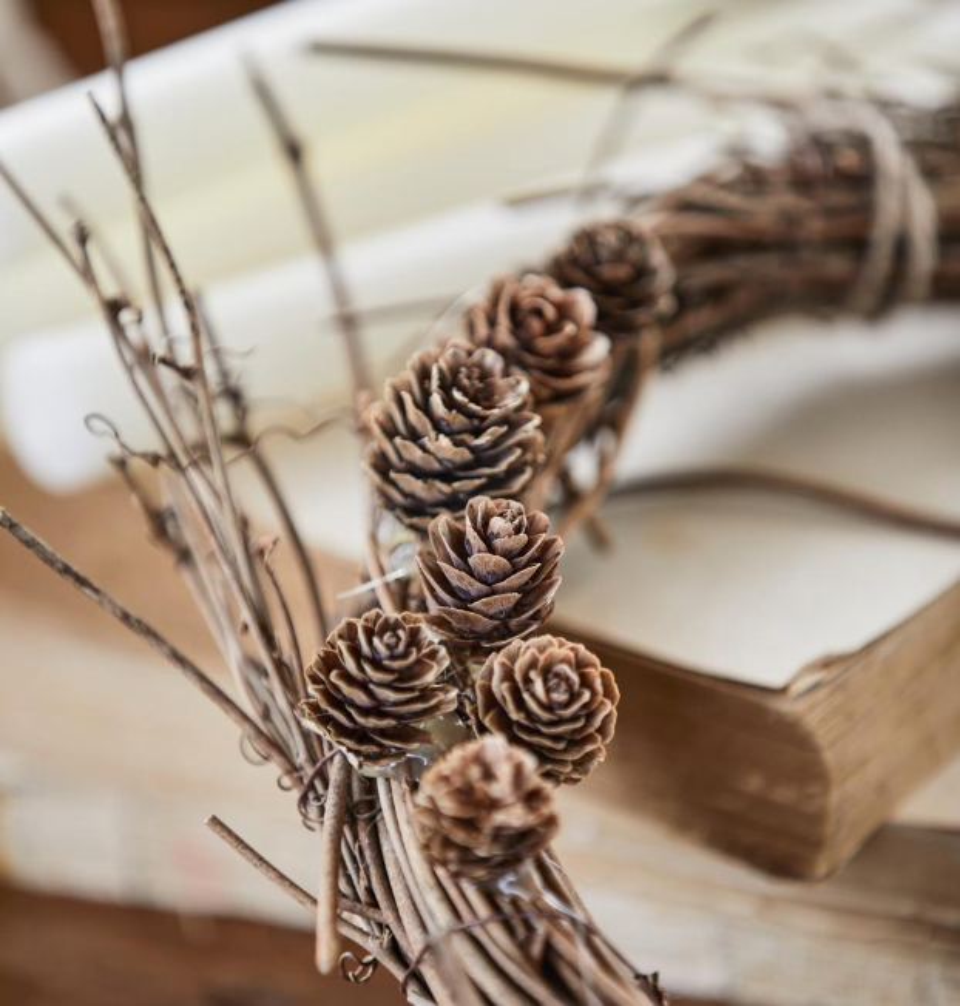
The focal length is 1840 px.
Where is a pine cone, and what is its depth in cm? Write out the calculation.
Position in the image: (451, 434)
Endpoints: (380, 502), (514, 375)
Apparent size = sqrt((514 - 380)^2 + (502 - 375)^2) = 185 px
True size: about 2.1 cm
Distance from the camera = focal length * true size / apparent size = 1840 * 2.1 / 185 = 20.9 cm
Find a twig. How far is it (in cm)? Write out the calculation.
Position in the image: (315, 229)
Endpoints: (250, 59), (365, 405)
Apparent size = sqrt((365 - 250)^2 + (405 - 59)^2) = 365 px
True size: about 5.6 cm
Distance from the camera = focal length * true size / apparent size = 1840 * 5.6 / 365 = 28.2 cm
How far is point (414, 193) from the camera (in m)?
0.372
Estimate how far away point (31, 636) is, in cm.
31.0
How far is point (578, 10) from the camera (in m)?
0.372
